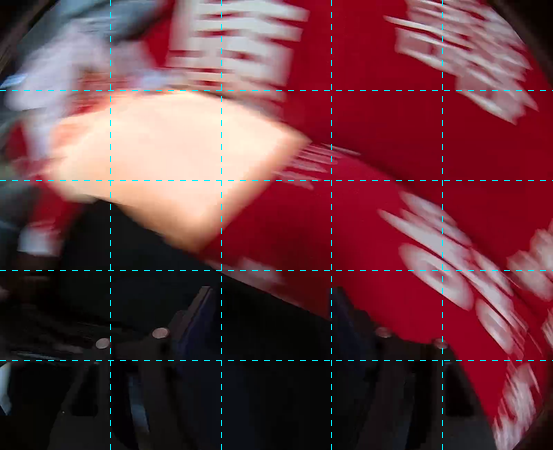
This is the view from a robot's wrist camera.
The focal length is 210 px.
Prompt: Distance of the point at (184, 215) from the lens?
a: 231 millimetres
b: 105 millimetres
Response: a

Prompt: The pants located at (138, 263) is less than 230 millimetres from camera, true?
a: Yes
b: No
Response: a

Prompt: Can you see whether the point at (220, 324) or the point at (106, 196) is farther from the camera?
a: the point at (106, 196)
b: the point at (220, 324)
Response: a

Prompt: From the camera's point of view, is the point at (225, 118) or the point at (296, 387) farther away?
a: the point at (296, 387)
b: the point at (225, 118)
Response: b

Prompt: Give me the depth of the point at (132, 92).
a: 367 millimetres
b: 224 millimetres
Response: a

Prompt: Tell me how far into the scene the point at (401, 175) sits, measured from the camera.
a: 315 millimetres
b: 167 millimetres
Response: a

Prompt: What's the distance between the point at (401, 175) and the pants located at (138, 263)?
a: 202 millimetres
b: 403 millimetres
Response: b

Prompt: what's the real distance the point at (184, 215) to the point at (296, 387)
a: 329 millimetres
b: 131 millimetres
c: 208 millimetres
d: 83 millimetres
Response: c

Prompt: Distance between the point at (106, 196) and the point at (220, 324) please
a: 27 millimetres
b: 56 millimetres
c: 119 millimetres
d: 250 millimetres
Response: d

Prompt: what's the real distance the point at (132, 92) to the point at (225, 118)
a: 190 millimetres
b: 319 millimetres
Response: b

